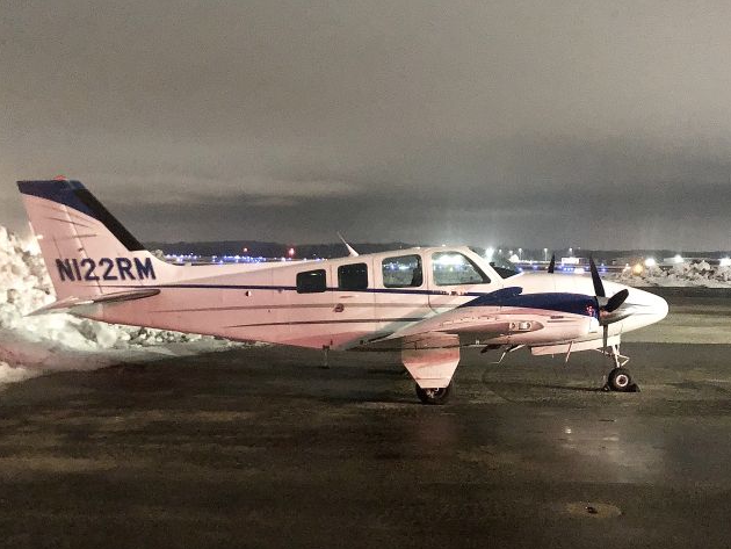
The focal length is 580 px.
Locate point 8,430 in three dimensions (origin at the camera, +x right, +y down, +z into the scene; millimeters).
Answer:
(-4635, 2021, 7487)

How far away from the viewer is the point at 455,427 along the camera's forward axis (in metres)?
7.55

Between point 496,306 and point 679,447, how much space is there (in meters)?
3.08

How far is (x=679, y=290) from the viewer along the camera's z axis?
36144mm

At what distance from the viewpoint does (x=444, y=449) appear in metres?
6.66

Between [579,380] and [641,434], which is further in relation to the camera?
[579,380]

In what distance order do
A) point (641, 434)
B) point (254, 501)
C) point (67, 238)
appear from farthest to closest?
point (67, 238)
point (641, 434)
point (254, 501)

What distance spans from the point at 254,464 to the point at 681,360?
10636 mm

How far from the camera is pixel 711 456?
21.0 feet

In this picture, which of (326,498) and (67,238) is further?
(67,238)

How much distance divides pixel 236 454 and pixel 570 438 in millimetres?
4039

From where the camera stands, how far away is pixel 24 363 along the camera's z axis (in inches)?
454

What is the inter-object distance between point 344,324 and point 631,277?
4022cm

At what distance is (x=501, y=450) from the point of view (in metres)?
6.62

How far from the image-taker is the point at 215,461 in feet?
20.7

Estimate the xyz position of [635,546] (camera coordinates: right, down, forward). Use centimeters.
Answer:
(204, 206, 435)

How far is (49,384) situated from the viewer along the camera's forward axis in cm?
1008

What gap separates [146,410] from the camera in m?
8.52

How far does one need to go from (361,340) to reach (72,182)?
229 inches

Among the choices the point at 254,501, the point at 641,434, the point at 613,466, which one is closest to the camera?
the point at 254,501

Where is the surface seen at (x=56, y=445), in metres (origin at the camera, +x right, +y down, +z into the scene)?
(-3.70, 2.04, 6.89)

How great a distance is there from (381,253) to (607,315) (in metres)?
3.77
